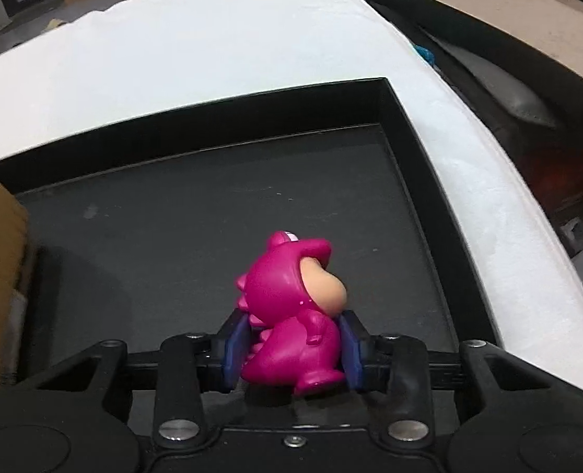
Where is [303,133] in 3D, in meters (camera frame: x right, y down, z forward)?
(0.007, -0.062, 0.231)

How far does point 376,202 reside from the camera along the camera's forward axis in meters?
0.199

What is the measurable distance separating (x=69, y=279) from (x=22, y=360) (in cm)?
5.4

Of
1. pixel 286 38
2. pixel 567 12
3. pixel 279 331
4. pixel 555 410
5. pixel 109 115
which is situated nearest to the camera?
pixel 555 410

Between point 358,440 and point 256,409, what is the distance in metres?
0.102

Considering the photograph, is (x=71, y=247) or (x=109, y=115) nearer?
(x=71, y=247)

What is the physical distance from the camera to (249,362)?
11.7 cm

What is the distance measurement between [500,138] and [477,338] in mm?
227

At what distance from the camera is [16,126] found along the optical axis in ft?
1.016

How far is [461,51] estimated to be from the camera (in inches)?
12.95

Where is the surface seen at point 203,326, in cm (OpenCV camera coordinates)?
(-4.0, 4.1, 17.1)

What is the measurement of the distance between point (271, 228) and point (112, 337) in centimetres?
9.6

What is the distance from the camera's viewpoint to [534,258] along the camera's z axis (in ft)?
0.546

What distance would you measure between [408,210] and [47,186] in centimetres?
23.4

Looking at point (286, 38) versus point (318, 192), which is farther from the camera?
point (286, 38)

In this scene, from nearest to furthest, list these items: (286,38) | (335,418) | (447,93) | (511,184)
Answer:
(335,418)
(511,184)
(447,93)
(286,38)

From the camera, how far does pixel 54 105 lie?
1.045ft

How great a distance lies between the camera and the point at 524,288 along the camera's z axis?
0.158 m

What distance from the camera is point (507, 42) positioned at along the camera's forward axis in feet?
0.897

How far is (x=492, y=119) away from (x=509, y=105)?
0.077 feet

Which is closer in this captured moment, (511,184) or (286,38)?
(511,184)

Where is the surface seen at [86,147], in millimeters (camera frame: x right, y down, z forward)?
(-128, -55, 216)

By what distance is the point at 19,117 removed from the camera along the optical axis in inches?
12.58
